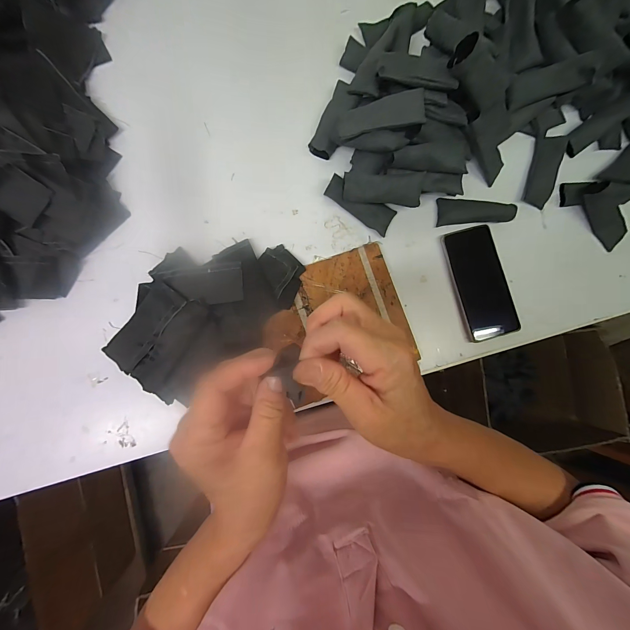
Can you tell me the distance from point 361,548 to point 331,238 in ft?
1.149

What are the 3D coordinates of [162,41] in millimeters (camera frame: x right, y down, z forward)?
(-228, -409, 435)

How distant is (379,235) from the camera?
0.421 metres

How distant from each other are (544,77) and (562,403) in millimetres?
868

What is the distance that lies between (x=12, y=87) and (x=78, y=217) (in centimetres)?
15.6

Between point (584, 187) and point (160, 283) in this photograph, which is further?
point (584, 187)

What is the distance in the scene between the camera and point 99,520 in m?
0.765

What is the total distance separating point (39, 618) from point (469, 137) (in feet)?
3.977

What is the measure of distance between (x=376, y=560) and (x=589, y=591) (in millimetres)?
116

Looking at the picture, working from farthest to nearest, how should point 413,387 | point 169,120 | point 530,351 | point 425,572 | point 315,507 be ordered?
point 530,351, point 169,120, point 315,507, point 425,572, point 413,387

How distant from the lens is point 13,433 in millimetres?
371

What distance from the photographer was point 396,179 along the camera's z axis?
37.3 cm

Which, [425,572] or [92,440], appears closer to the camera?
[425,572]

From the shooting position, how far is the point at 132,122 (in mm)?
412

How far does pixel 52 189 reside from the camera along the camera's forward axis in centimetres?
35.5

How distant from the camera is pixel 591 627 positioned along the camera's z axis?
150 mm

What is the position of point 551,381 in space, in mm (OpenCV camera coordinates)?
(724, 204, 890)

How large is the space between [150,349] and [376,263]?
31.7cm

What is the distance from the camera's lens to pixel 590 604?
15.7 cm

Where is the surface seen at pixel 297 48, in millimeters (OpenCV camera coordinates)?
(-27, -409, 446)

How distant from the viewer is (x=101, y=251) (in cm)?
39.4

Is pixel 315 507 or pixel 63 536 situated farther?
pixel 63 536

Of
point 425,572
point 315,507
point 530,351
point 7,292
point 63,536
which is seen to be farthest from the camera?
point 530,351
